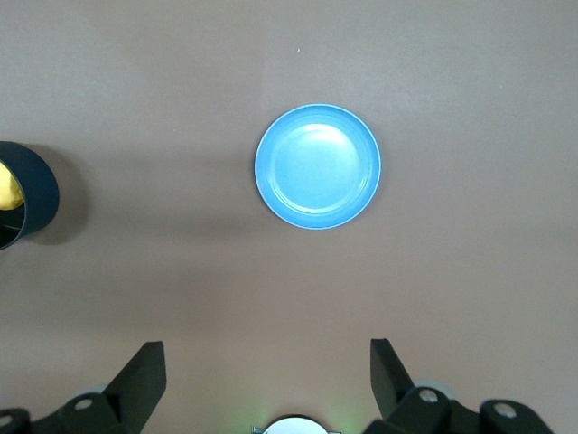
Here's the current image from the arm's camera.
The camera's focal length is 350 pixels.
The range offset of pixel (219, 23) beyond pixel (141, 372) is 39.2 centimeters.
distance from pixel (307, 172) to pixel (214, 285) is roughly 26.4 centimeters
The estimated depth of pixel (307, 172) from the camera is 56.9 centimeters.
In the real scene, pixel (219, 23) and pixel (124, 161) are separated by 26.6 centimeters, point to point.
